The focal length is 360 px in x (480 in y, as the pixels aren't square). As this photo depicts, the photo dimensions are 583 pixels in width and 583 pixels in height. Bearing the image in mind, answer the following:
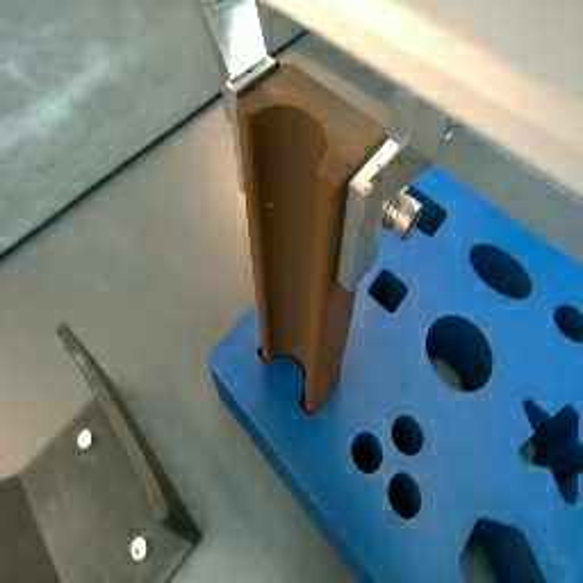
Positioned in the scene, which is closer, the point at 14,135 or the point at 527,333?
the point at 527,333

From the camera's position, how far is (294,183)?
0.137m

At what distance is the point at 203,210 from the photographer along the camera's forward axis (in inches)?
14.32

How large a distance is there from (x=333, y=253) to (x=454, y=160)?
326 millimetres

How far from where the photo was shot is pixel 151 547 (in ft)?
0.750

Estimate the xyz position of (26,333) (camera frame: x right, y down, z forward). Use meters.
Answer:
(-0.227, 0.028, 0.308)

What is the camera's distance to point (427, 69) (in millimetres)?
76

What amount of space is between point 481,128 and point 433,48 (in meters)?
0.016

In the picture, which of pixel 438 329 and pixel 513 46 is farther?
pixel 438 329

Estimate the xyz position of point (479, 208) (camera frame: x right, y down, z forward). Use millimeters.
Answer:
(158, -51, 287)

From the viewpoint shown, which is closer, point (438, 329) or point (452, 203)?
point (438, 329)

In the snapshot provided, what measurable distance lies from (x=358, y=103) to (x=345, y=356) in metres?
0.289

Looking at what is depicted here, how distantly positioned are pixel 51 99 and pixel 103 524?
31.8cm

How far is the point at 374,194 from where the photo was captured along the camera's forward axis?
0.104 meters

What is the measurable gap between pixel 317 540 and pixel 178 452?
110mm

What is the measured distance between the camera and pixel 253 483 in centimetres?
25.0

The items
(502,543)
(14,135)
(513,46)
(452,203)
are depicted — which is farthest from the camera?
(14,135)

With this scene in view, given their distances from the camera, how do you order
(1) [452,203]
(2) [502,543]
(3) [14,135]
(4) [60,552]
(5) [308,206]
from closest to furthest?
(5) [308,206], (2) [502,543], (4) [60,552], (1) [452,203], (3) [14,135]

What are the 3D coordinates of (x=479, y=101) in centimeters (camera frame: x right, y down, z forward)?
(3.9, -2.9, 7.1)

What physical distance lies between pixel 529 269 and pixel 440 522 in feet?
0.521

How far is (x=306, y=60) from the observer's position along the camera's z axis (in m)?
0.476

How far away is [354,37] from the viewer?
8.4cm

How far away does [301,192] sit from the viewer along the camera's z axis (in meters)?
0.138
